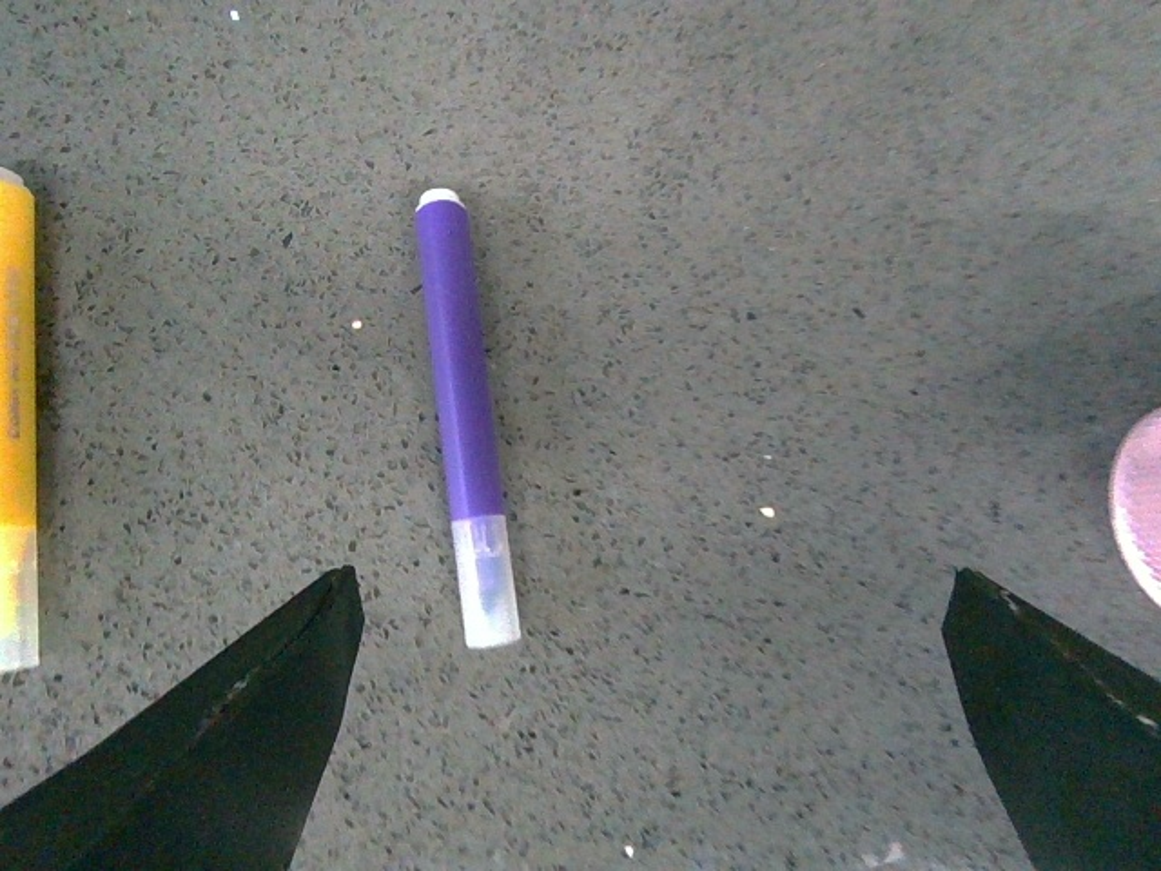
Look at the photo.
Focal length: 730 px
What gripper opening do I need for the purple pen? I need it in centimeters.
Probably around 1.4 cm.

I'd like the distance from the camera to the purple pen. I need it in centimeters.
The depth is 20.9 cm.

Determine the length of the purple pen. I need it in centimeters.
Probably 13.2 cm.

